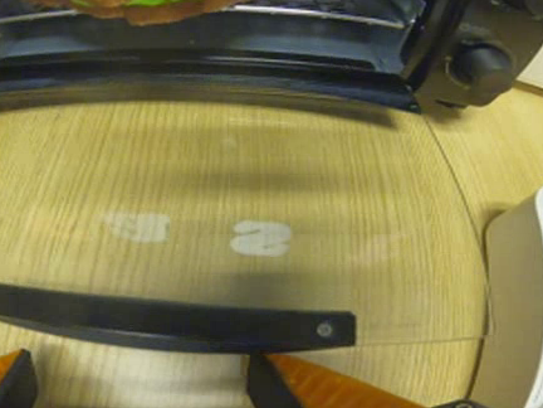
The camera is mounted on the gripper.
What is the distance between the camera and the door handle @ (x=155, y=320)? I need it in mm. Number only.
152
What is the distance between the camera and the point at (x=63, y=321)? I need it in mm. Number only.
144
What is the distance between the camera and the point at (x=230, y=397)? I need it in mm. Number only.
142
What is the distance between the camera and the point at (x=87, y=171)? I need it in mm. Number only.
193
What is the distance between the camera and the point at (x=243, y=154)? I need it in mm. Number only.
210
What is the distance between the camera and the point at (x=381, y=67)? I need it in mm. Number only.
223
